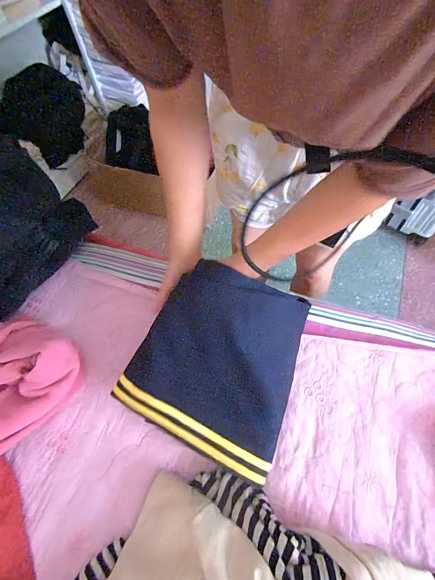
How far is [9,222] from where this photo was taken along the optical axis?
29.55 inches

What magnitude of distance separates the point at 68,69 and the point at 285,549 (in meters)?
1.878

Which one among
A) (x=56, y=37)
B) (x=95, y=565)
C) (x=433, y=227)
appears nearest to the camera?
(x=95, y=565)

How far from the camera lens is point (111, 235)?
4.758 feet

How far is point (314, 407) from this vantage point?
492mm

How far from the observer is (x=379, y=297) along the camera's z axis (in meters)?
1.100

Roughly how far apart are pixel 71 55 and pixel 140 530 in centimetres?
184.3

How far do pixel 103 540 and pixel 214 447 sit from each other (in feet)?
0.631

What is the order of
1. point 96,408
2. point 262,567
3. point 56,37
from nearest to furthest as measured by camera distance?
point 262,567, point 96,408, point 56,37

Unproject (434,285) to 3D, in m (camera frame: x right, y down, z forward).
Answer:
(0.834, -0.020, 1.084)

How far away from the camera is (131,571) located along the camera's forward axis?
0.375m

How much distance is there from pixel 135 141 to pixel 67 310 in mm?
1095

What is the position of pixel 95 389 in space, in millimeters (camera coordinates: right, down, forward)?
(-214, 174, 528)

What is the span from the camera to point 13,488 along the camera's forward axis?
462mm

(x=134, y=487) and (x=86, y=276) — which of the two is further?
(x=86, y=276)

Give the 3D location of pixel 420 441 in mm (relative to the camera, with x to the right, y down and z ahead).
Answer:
(321, 238, 455)

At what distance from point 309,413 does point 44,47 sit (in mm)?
1811

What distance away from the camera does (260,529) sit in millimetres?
370

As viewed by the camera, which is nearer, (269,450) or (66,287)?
(269,450)

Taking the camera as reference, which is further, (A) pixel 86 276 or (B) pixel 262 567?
(A) pixel 86 276

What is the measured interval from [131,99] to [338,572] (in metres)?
1.660

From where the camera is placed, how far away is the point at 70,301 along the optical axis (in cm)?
60.0

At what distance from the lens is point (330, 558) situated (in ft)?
1.129
